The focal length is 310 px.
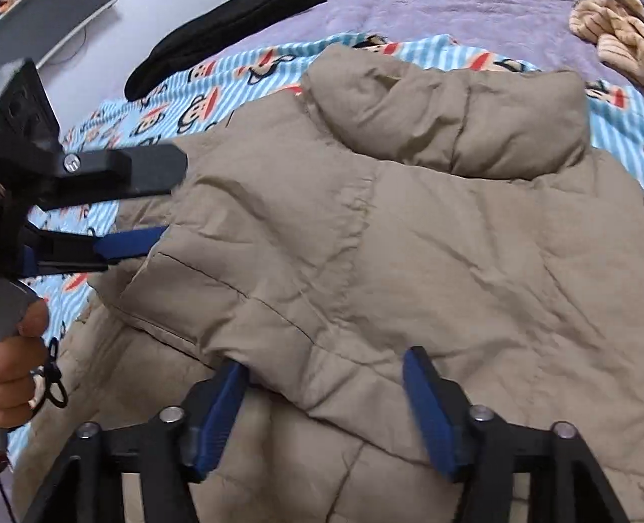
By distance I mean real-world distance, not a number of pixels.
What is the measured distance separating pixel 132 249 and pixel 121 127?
1.605 feet

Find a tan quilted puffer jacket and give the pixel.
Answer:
(433,259)

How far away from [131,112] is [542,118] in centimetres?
65.9

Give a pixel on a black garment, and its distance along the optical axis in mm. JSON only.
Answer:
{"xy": [232, 37], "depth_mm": 484}

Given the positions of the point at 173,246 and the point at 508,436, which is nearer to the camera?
the point at 508,436

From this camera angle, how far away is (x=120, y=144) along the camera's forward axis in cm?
41.1

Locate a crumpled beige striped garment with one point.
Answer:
[635,43]

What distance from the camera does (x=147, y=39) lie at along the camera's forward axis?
0.91 m

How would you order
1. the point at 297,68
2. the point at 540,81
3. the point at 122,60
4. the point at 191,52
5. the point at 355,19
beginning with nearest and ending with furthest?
1. the point at 540,81
2. the point at 297,68
3. the point at 355,19
4. the point at 191,52
5. the point at 122,60

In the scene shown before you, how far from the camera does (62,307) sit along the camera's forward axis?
278 mm

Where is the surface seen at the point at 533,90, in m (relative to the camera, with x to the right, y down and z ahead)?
(0.147, -0.123, 0.154)

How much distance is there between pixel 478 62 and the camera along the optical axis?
0.815 ft

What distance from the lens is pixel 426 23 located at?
1.119ft

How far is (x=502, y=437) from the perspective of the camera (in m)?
0.06

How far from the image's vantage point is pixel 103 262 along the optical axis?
0.14 meters

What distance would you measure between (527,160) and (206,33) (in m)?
0.62

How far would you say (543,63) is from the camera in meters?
0.25

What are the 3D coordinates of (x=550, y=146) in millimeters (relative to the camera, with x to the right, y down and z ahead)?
(148, -77, 150)

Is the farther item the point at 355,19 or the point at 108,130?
the point at 108,130

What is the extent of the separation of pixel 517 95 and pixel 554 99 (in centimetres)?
2.9
